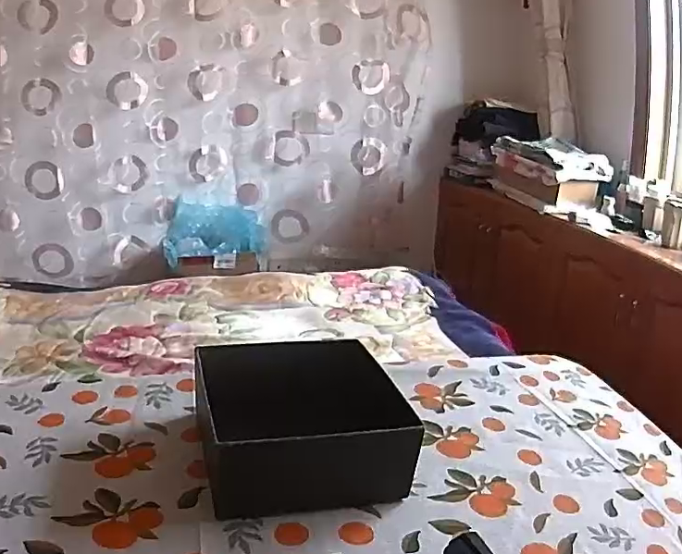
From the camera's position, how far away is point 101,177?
6.522 feet

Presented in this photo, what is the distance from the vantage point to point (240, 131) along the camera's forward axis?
2.148 m

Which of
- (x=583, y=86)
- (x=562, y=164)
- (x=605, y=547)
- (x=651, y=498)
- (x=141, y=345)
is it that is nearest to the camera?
(x=605, y=547)

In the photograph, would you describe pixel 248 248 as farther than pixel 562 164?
Yes

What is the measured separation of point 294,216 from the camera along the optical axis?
2.287 metres

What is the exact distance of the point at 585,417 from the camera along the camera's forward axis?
0.481 m

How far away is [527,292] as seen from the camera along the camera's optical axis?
195.8cm

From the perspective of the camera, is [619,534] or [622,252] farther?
[622,252]

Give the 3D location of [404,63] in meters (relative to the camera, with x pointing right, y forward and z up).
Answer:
(0.296, 2.254, 0.889)

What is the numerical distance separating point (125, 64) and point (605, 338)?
185.8cm

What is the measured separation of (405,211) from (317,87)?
63.4 centimetres

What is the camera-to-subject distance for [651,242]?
5.381 ft

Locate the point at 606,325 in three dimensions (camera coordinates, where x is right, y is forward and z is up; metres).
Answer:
(0.815, 1.600, -0.109)

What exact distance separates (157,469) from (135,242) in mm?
1899

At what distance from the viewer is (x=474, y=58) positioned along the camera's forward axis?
2.369 m

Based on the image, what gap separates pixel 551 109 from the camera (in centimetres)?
213.6

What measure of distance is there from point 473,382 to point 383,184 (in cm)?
189.3

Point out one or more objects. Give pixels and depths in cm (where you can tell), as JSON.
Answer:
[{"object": "floral quilt", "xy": [176, 318], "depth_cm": 133.0}, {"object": "open black box", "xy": [305, 429]}]
